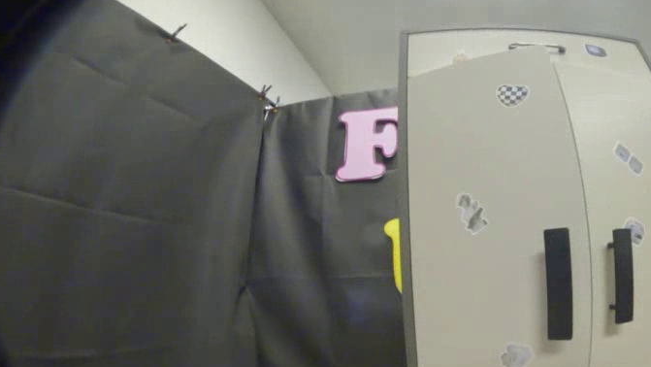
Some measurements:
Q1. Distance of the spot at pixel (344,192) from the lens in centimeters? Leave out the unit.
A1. 125.2

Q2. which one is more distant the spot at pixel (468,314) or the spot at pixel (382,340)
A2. spot at pixel (382,340)

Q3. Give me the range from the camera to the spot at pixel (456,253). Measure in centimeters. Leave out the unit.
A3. 42.1

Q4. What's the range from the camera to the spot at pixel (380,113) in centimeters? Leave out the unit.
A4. 136.1

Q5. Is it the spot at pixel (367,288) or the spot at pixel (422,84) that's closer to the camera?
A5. spot at pixel (422,84)

